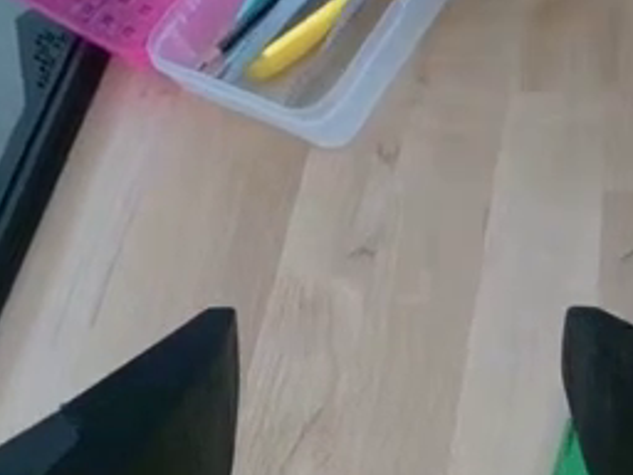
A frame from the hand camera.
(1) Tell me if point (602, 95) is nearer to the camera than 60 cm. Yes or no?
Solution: Yes.
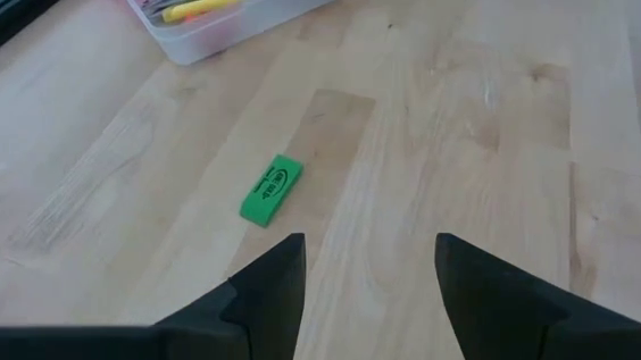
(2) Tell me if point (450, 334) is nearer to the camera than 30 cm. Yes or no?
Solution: Yes.
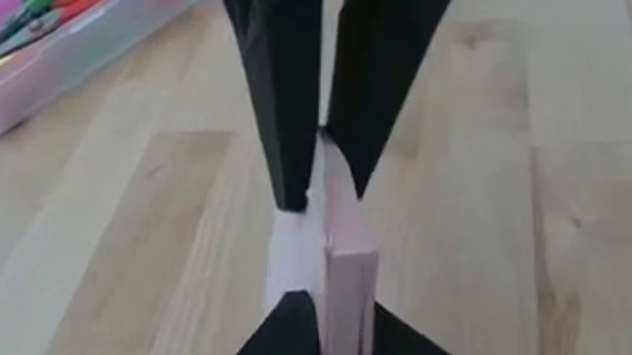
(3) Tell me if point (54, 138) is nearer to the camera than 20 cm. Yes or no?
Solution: No.
